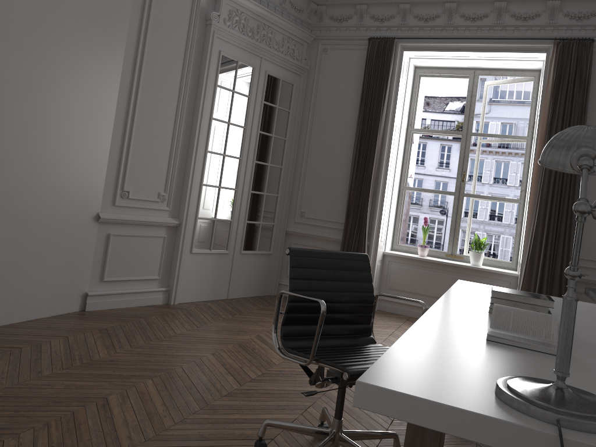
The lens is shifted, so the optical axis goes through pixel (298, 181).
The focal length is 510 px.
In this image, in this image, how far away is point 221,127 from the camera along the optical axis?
5230mm

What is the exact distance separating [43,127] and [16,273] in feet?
3.44

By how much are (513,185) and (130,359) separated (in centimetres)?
716

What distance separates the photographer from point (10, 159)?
3.49 m

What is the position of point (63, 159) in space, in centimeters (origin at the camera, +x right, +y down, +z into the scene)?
(-178, -17, 390)

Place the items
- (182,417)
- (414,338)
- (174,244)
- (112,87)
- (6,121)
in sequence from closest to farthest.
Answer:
1. (414,338)
2. (182,417)
3. (6,121)
4. (112,87)
5. (174,244)

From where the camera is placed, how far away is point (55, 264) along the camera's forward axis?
12.9 feet

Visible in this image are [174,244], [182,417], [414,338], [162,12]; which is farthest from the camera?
[174,244]

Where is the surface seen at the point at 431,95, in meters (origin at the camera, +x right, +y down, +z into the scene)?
(2.38, -1.53, 9.17)

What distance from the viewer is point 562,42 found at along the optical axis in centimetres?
517

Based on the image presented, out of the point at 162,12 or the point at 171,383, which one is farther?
the point at 162,12

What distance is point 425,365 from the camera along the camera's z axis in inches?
53.7

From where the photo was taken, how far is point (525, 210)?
5.57 metres

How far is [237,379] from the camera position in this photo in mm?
3154

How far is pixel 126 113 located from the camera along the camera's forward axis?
14.5ft

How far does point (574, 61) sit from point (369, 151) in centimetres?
223

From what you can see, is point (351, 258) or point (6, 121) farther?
point (6, 121)

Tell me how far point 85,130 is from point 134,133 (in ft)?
1.65

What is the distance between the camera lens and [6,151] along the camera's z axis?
11.3ft

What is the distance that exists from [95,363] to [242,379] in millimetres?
892

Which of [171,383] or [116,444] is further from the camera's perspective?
[171,383]

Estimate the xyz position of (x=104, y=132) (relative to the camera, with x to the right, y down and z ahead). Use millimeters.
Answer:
(-1600, -408, 4253)

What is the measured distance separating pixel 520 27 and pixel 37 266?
507 centimetres
